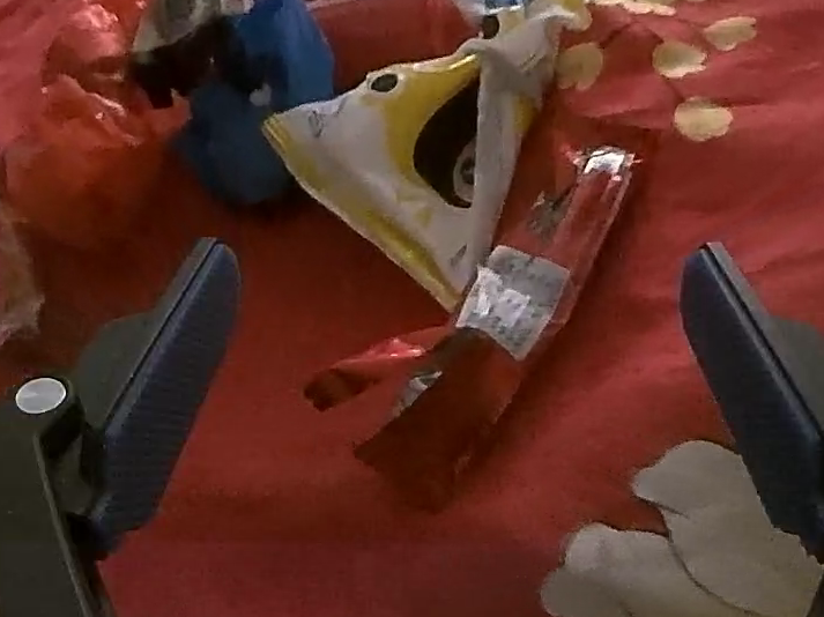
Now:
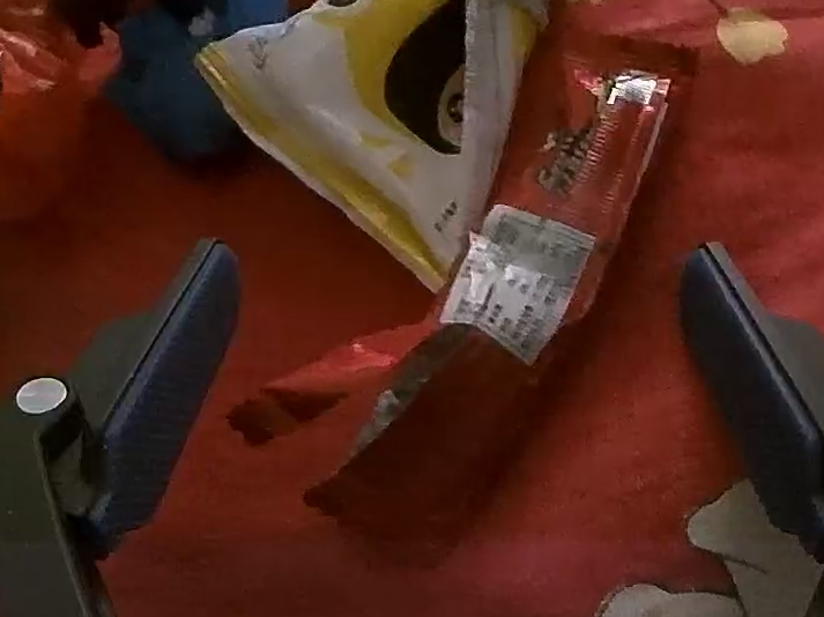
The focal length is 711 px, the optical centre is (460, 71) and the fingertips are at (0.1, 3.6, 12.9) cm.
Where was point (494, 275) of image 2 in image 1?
[495, 296]
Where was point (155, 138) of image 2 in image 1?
[216, 185]
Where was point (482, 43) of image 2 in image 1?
[490, 122]
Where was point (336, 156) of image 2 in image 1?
[376, 208]
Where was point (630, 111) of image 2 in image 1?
[601, 179]
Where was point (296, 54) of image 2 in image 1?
[345, 128]
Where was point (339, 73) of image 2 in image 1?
[379, 143]
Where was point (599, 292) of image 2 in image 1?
[573, 311]
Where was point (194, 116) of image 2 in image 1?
[254, 170]
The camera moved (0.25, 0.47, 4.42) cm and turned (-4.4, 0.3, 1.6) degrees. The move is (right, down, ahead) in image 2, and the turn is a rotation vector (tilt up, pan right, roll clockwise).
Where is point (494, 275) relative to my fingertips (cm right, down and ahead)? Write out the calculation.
Match in image 1: (495, 296)
Lens distortion: too large to triangulate
Depth by eye ≈ 11.2 cm
Right of the camera = (x - centre x) · depth / focal length = (494 - 460) · 11.2 / 711 = 0.5 cm
Down from the camera = (y - centre y) · depth / focal length = (275 - 71) · 11.2 / 711 = 3.2 cm
Offset = (right, down, depth) - fingertips = (0.5, 3.2, 11.2) - (0.1, 3.6, 12.9) = (0.4, -0.4, -1.7) cm
Would closing now pinch that exact spot? yes
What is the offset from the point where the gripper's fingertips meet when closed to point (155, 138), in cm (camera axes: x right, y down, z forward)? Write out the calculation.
Match in image 1: (216, 185)
Lens distortion: too large to triangulate
Depth by eye ≈ 17.2 cm
Right of the camera ≈ -7.9 cm
Down from the camera ≈ 1.7 cm
Offset = (right, down, depth) - fingertips = (-7.9, 1.7, 17.2) - (0.1, 3.6, 12.9) = (-8.0, -1.9, 4.3) cm
Would closing now pinch that exact spot? no
